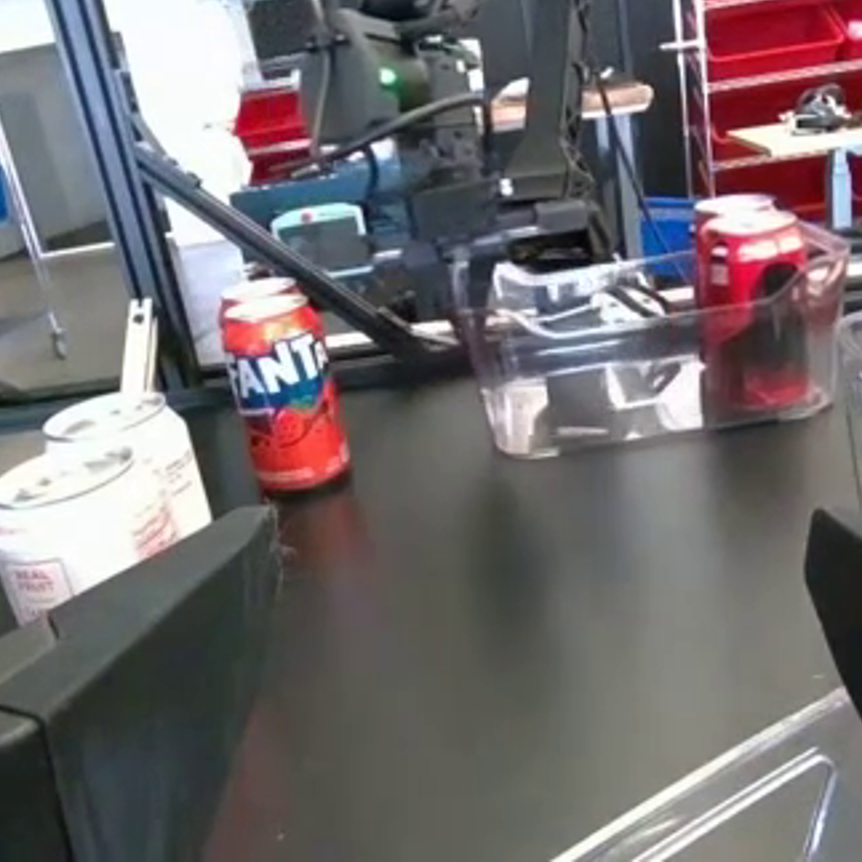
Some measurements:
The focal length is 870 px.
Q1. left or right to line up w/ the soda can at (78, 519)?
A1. Left

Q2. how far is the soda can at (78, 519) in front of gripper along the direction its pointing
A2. About 0.182m

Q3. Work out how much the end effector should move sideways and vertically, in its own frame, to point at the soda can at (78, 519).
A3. 0.153m left, 0.100m down

